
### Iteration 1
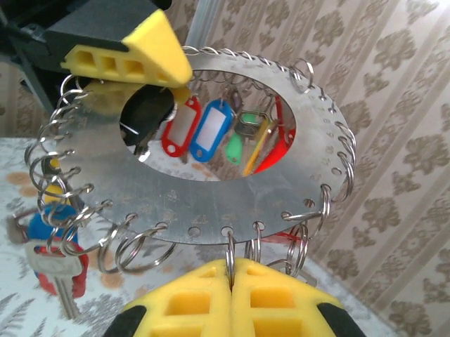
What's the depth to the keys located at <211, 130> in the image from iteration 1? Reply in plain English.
The keys located at <211, 130> in the image from iteration 1 has a depth from the camera of 0.165 m.
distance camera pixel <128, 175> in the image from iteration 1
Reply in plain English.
Pixel <128, 175> in the image from iteration 1 is at a depth of 0.106 m.

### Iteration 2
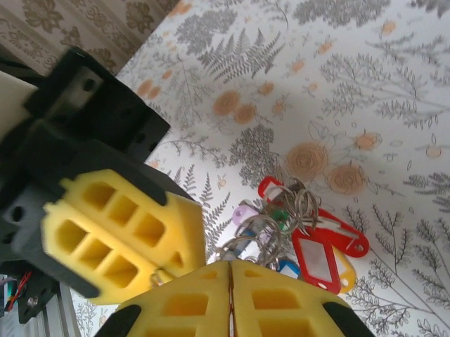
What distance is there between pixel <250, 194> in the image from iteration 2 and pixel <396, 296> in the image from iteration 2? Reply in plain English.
Pixel <250, 194> in the image from iteration 2 and pixel <396, 296> in the image from iteration 2 sit about 0.143 m from each other.
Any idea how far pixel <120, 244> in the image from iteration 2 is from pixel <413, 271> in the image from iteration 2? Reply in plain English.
The distance from pixel <120, 244> in the image from iteration 2 to pixel <413, 271> in the image from iteration 2 is 0.184 m.
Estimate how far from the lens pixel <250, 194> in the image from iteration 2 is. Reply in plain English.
The photo places pixel <250, 194> in the image from iteration 2 at a depth of 0.275 m.
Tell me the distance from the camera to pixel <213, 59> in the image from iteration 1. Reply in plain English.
From where the picture was taken, pixel <213, 59> in the image from iteration 1 is about 0.174 m away.
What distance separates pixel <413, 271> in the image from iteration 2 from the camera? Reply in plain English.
The distance from the camera to pixel <413, 271> in the image from iteration 2 is 0.179 m.
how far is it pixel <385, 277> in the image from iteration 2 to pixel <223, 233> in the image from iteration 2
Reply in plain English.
The 3D distance between pixel <385, 277> in the image from iteration 2 and pixel <223, 233> in the image from iteration 2 comes to 0.140 m.
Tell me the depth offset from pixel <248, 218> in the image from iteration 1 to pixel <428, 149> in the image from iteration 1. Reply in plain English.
Relative to pixel <248, 218> in the image from iteration 1, pixel <428, 149> in the image from iteration 1 is further back by 0.377 m.
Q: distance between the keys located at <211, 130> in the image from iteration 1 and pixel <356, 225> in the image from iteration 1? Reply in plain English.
The keys located at <211, 130> in the image from iteration 1 and pixel <356, 225> in the image from iteration 1 sit about 0.500 m from each other.
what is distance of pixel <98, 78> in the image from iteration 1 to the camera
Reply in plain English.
Relative to the camera, pixel <98, 78> in the image from iteration 1 sits at a depth of 0.147 m.
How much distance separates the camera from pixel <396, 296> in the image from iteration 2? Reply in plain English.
Pixel <396, 296> in the image from iteration 2 lies at roughly 0.178 m from the camera.
